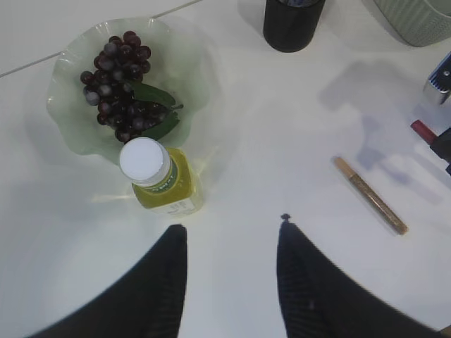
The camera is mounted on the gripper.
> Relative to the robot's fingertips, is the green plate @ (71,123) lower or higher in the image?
The green plate @ (71,123) is higher in the image.
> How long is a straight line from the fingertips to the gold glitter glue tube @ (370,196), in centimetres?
It's 40.0 centimetres.
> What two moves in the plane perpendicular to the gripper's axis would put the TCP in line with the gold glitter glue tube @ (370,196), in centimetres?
Move the gripper 19.1 centimetres right and 14.5 centimetres down.
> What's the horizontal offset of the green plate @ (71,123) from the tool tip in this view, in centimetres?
21.5 centimetres left, roughly.
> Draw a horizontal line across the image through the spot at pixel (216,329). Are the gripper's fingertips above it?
Yes.
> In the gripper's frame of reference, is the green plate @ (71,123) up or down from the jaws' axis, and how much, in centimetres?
In gripper coordinates, the vertical correction needed to align with the green plate @ (71,123) is 5.5 centimetres down.
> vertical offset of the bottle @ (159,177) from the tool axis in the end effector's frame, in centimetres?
In the tool frame, the vertical correction needed to align with the bottle @ (159,177) is 5.1 centimetres down.
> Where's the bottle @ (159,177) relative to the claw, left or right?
left
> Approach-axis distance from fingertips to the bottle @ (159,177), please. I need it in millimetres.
172 millimetres in the pointing direction.
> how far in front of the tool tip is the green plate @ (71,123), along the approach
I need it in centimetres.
35.8 centimetres.
